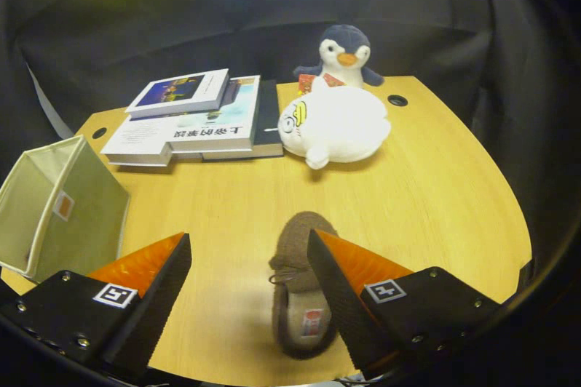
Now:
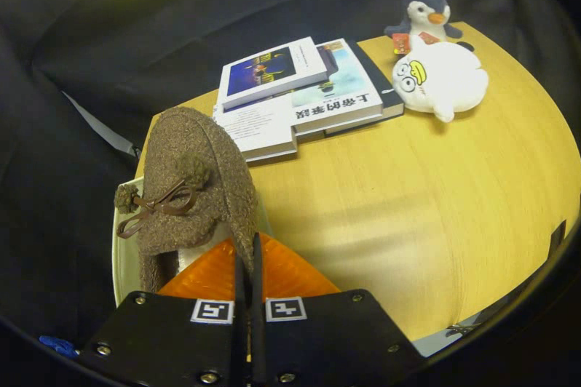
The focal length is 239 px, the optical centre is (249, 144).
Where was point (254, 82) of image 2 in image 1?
[159, 99]
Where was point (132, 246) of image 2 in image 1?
[14, 203]
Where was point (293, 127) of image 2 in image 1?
[169, 144]
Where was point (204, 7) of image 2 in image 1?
[157, 26]
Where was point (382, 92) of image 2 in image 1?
[263, 129]
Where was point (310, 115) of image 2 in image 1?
[184, 136]
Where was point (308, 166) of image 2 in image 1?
[175, 184]
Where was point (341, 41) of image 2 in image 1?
[256, 78]
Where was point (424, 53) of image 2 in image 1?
[317, 95]
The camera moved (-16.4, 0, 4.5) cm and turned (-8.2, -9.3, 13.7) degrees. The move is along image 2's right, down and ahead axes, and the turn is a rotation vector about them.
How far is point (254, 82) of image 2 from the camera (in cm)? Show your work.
Same point in image 1: (159, 99)
Lens distortion: too large to triangulate
Depth ≈ 48.2 cm
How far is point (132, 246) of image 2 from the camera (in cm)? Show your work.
Same point in image 1: (14, 203)
Lens distortion: too large to triangulate
Depth ≈ 28.4 cm
